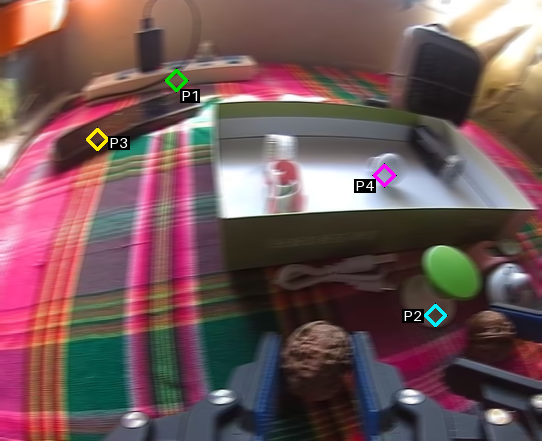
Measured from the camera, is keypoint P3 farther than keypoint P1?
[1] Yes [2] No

2

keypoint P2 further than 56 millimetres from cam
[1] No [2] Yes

2

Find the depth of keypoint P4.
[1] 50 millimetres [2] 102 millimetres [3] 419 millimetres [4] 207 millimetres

4

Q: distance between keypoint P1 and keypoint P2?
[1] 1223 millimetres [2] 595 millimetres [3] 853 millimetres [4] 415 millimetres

4

